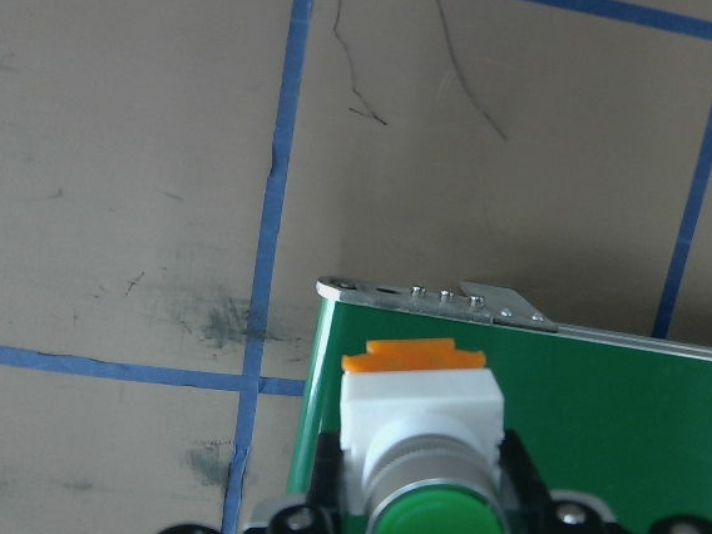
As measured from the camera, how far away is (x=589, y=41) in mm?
313

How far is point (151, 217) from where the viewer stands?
1.050 ft

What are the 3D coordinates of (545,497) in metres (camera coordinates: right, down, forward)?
(0.040, 0.048, 0.121)

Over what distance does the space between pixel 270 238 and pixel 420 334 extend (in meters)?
0.11

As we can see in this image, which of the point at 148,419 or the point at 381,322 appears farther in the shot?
the point at 148,419

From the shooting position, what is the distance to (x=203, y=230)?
32.3cm

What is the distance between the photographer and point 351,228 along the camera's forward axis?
0.33 meters

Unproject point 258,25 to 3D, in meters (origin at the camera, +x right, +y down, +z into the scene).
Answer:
(-0.051, -0.126, 0.302)

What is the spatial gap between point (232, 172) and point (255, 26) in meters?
0.08

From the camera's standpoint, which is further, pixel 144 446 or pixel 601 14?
pixel 144 446

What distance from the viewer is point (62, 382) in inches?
13.27

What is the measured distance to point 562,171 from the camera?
1.075 feet

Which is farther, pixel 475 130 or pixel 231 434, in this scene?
pixel 231 434

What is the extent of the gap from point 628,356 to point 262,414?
0.21m

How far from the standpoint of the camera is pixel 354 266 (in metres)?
0.33

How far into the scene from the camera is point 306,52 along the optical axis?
306 mm

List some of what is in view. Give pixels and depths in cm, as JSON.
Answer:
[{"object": "button", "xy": [420, 423], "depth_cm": 13.8}]

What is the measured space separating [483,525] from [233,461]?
0.26 metres
